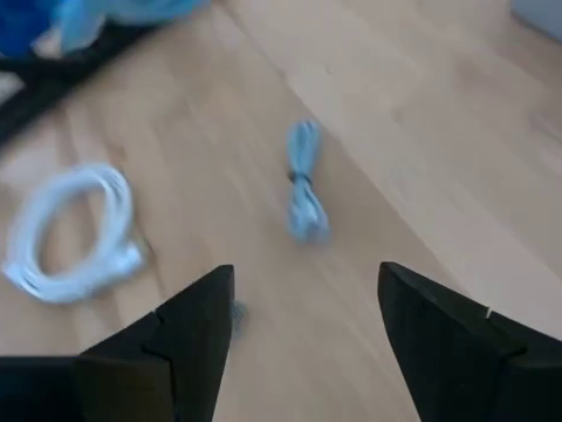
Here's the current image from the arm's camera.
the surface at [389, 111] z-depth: 0.314 metres
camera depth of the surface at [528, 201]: 0.251 metres
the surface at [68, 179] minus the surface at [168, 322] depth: 0.323 metres
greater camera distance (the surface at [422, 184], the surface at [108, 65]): the surface at [108, 65]
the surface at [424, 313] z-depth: 0.080 metres
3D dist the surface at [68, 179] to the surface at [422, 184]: 0.346 metres
